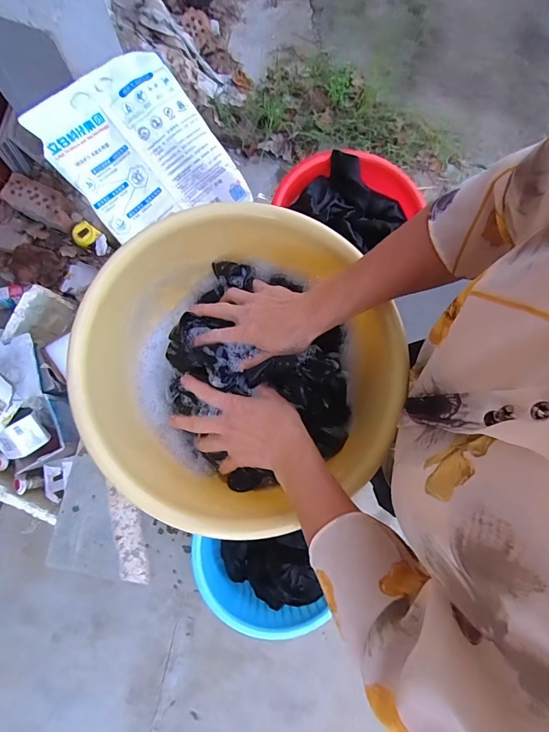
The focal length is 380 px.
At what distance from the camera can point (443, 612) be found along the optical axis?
237 millimetres

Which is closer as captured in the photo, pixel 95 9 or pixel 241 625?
pixel 241 625

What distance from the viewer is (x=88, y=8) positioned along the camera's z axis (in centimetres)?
95.8

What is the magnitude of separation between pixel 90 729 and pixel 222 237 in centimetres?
153.4

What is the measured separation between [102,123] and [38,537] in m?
1.247

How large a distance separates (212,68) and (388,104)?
73.3cm

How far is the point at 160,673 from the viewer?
1218 mm

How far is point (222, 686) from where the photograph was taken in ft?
3.990

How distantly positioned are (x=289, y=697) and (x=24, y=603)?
3.026 feet

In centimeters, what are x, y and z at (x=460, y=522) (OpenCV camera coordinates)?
(10.8, 9.1, 22.3)

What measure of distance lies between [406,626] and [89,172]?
96.8cm

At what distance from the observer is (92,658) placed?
1.248 metres

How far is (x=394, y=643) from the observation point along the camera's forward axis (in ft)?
0.905

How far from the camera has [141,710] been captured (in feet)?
3.902

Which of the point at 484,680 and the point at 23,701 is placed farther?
the point at 23,701

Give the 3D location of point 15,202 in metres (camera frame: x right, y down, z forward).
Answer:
(-0.917, -0.580, 1.363)

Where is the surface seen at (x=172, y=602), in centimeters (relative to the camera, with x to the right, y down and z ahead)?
(-33.2, 77.1, 125.5)

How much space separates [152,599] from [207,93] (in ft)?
5.957

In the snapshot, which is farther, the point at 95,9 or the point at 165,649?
the point at 165,649

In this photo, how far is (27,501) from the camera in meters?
1.046

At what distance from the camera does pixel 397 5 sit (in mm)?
1777

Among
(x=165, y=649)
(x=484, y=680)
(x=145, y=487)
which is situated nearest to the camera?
(x=484, y=680)

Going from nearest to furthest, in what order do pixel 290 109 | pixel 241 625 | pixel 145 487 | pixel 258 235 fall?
pixel 145 487 → pixel 258 235 → pixel 241 625 → pixel 290 109
